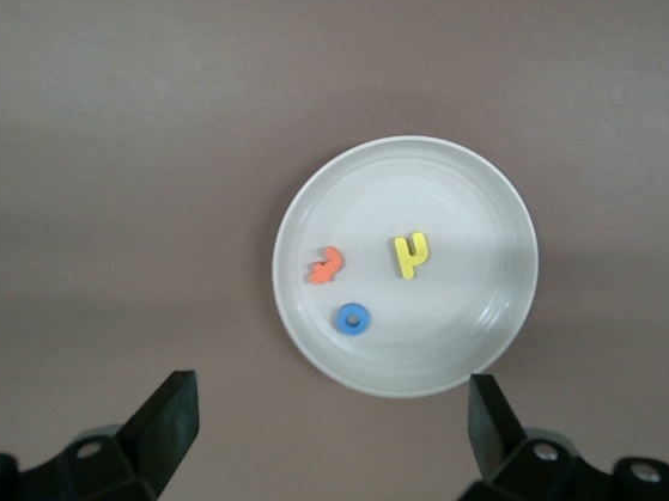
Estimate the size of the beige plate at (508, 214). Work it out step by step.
Actual span ≈ 19.8 cm
Opposite edges: (272, 267), (537, 267)
Apparent span = 537 - 272 = 265 px
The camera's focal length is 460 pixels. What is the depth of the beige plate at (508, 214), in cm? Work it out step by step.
Depth = focal length * actual span / apparent span = 460 * 19.8 / 265 = 34.4 cm
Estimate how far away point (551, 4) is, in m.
0.349
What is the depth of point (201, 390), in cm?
37.1
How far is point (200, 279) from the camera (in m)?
0.358
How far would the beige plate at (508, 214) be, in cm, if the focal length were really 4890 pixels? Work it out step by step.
Depth = focal length * actual span / apparent span = 4890 * 19.8 / 265 = 365.4 cm
